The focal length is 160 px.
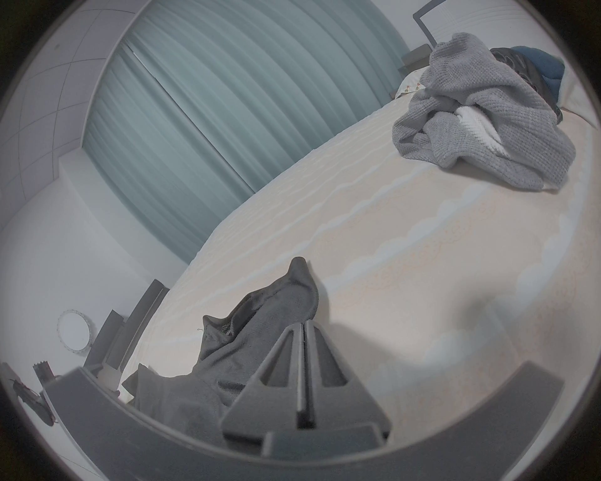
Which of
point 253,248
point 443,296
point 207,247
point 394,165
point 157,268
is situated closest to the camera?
point 443,296

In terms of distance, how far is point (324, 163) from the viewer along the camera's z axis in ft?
1.36

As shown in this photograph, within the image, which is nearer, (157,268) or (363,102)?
(363,102)

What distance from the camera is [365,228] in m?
0.14

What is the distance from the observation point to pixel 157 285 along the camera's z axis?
1.59 m

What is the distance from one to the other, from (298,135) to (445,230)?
4.025ft

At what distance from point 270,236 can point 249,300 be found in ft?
0.44

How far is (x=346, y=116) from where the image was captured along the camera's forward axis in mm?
937

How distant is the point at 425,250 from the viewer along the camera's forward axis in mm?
88

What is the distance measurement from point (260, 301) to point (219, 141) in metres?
1.39

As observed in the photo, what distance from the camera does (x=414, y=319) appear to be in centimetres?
6.8

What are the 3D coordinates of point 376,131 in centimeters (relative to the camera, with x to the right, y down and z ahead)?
(20.1, -28.7, 35.3)

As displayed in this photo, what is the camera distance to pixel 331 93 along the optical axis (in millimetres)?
852

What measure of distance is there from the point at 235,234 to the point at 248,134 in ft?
3.27

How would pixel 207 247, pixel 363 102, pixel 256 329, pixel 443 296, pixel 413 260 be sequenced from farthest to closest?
pixel 363 102 → pixel 207 247 → pixel 256 329 → pixel 413 260 → pixel 443 296

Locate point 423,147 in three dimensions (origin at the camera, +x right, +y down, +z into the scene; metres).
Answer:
(0.154, -0.116, 0.154)

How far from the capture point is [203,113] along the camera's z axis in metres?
0.94

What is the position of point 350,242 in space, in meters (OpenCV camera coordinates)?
(0.045, 0.001, 0.140)

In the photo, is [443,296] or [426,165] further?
[426,165]

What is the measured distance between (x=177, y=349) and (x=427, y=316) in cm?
33.2

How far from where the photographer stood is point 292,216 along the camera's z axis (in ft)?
0.90

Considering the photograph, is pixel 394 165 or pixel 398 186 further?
pixel 394 165
